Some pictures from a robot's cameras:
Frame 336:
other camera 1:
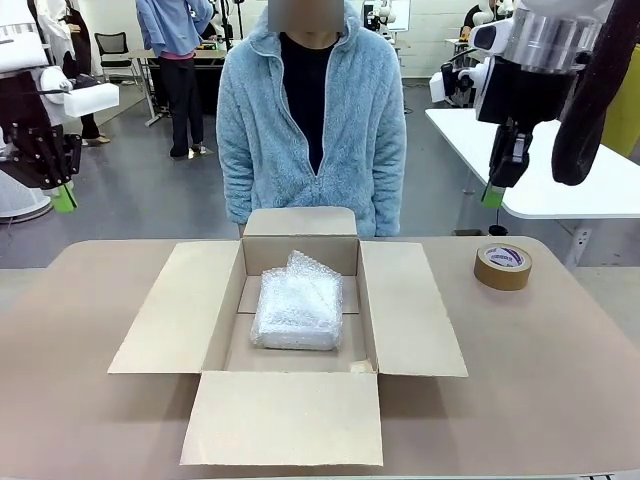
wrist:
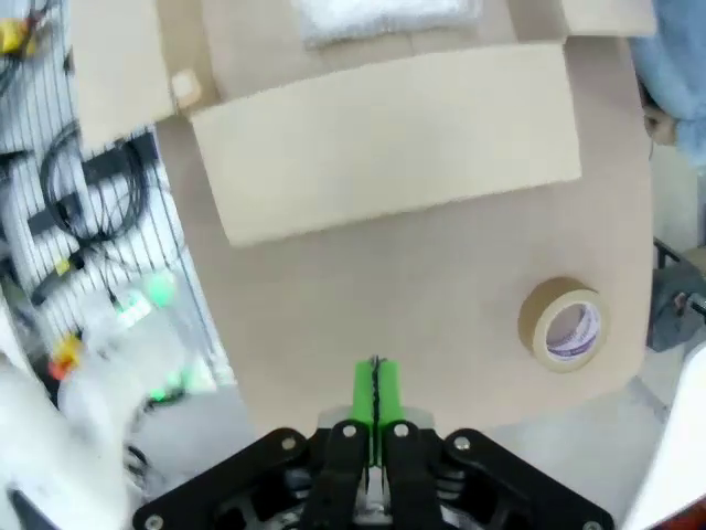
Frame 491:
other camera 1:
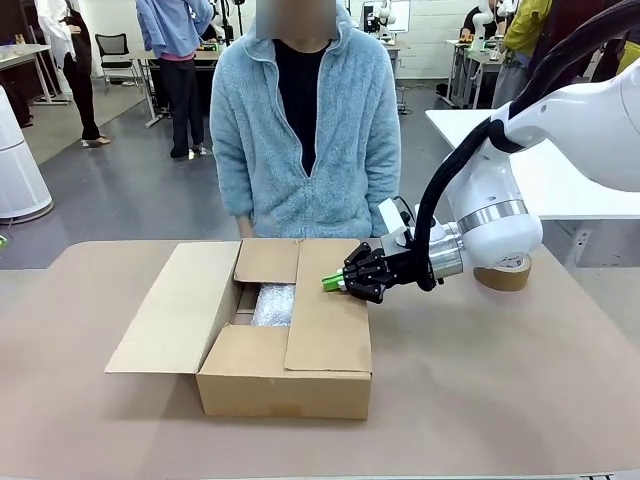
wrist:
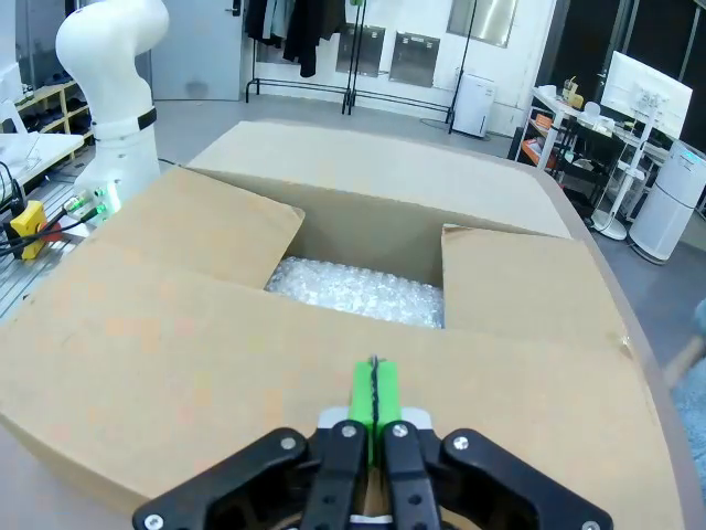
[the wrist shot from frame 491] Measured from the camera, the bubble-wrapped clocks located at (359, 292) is 261 millimeters away.
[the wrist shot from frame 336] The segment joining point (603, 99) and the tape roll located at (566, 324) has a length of 293 millimeters.
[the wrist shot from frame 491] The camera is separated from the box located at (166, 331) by 162 millimeters.
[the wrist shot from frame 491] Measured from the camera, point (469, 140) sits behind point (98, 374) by 3336 millimeters.
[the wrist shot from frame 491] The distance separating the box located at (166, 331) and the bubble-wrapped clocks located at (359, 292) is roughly 133 millimeters.
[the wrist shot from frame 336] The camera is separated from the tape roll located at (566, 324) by 469 millimeters.
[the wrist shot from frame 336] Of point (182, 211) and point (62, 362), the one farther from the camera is point (62, 362).
